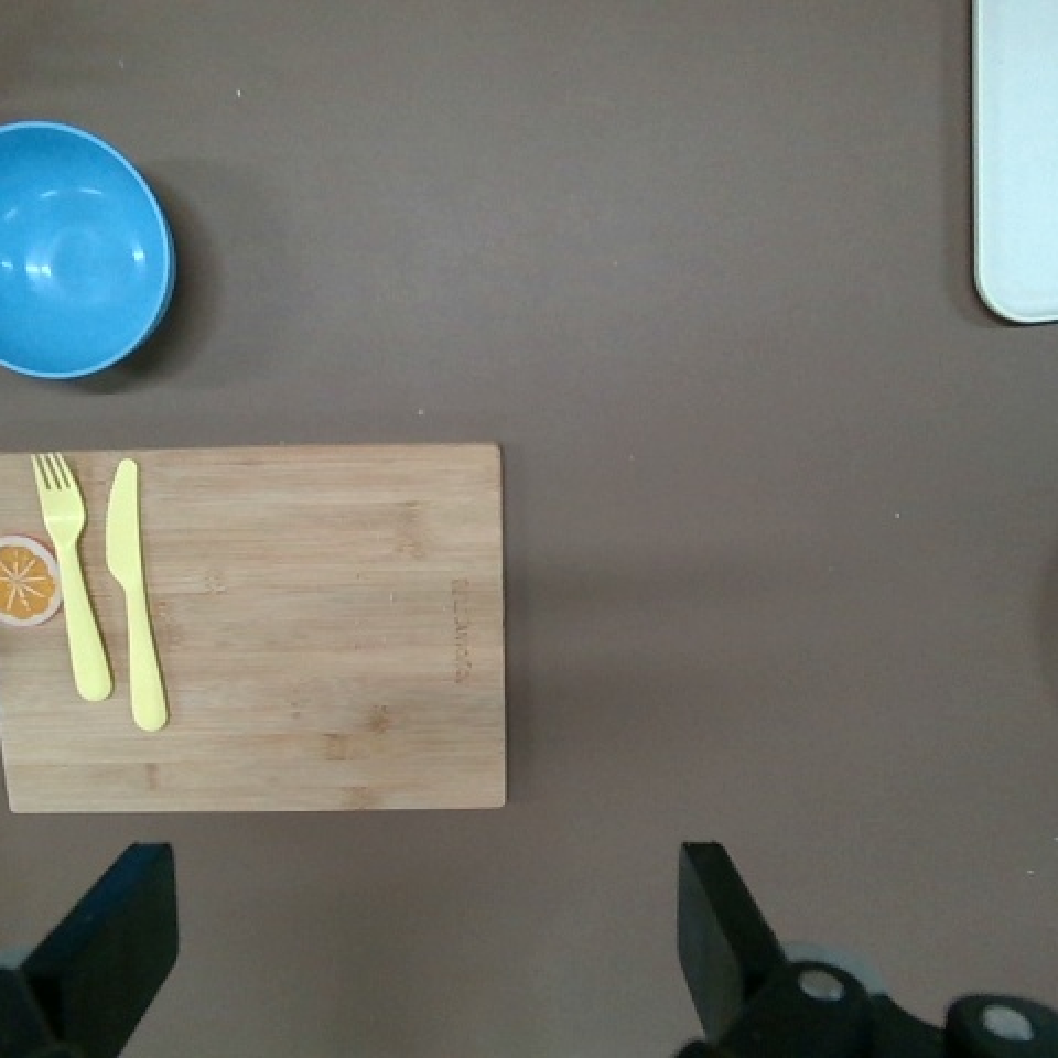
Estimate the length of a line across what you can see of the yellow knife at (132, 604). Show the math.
True size ~ 16.7 cm
Edge pixels: (116, 469), (148, 729)
Size in pixels = sqrt((148 - 116)**2 + (729 - 469)**2) = 262 px
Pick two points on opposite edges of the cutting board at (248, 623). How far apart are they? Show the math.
True size ~ 23.6 cm
Edge pixels: (246, 448), (251, 809)
Size in pixels = sqrt((251 - 246)**2 + (809 - 448)**2) = 361 px
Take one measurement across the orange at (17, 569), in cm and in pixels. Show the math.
True size ~ 5.6 cm
Edge pixels: (17, 536), (17, 624)
Size in pixels = 624 - 536 = 88 px
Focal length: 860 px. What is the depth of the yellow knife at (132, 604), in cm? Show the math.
Depth = focal length * true size / size in pixels = 860 * 16.7 / 262 = 54.8 cm
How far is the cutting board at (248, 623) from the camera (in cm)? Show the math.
Depth = focal length * true size / size in pixels = 860 * 23.6 / 361 = 56.2 cm
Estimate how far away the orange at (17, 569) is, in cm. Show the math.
Depth = focal length * true size / size in pixels = 860 * 5.6 / 88 = 54.7 cm
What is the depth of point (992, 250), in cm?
50.7
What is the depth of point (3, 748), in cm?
55.3
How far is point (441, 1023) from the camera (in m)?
0.601
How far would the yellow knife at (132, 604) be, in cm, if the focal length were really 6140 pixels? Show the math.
Depth = focal length * true size / size in pixels = 6140 * 16.7 / 262 = 391.4 cm
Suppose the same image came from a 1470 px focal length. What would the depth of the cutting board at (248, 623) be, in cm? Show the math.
Depth = focal length * true size / size in pixels = 1470 * 23.6 / 361 = 96.1 cm
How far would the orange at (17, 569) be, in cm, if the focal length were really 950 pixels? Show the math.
Depth = focal length * true size / size in pixels = 950 * 5.6 / 88 = 60.5 cm
